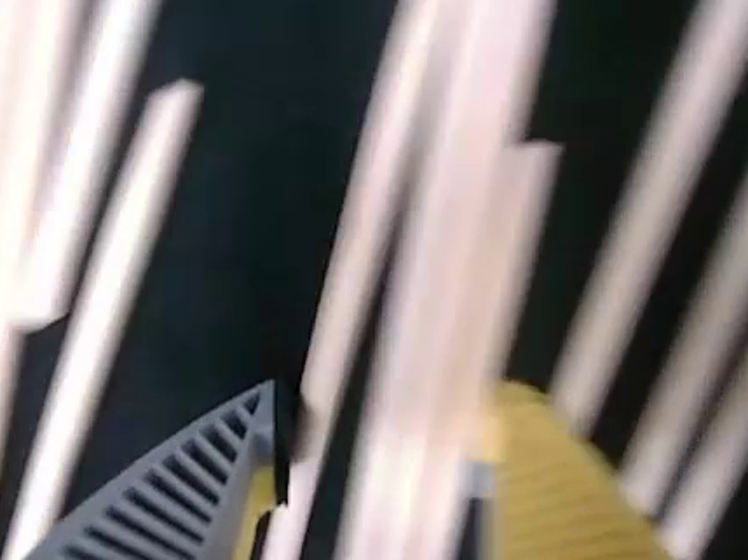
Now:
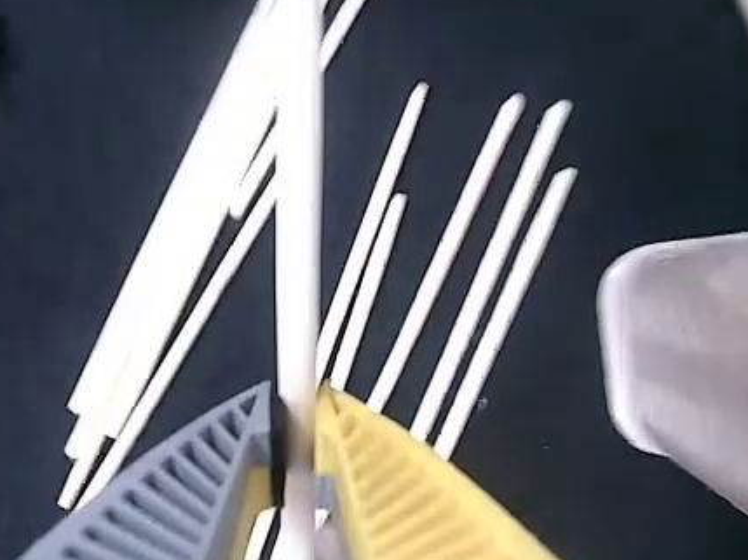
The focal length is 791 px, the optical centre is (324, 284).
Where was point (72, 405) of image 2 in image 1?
out of view
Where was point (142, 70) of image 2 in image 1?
out of view
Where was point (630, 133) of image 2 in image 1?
out of view
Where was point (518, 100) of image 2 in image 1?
out of view
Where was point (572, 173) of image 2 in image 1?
out of view
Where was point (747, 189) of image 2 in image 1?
out of view
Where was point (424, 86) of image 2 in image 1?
out of view
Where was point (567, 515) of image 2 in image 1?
out of view
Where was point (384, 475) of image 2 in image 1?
moved
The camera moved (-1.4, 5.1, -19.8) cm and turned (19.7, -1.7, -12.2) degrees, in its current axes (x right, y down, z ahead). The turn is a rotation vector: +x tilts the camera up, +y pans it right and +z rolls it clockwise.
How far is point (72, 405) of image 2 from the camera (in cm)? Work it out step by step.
In image 1: out of view, so can't triangulate
Depth by eye ≈ 30.1 cm
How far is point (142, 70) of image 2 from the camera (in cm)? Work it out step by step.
In image 1: out of view, so can't triangulate
Depth by eye ≈ 29.0 cm
